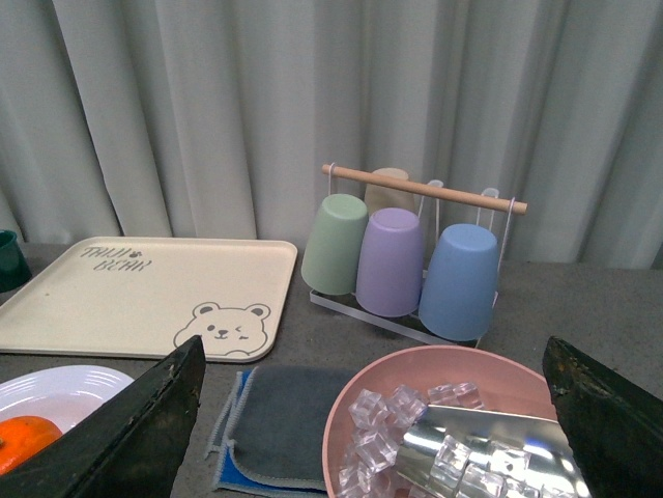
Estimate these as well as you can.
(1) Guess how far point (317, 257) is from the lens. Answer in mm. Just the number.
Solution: 485
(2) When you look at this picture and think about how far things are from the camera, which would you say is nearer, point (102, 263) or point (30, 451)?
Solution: point (30, 451)
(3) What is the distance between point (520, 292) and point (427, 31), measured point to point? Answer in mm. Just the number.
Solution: 381
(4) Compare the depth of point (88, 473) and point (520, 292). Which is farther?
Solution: point (520, 292)
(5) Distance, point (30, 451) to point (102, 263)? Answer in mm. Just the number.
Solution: 393
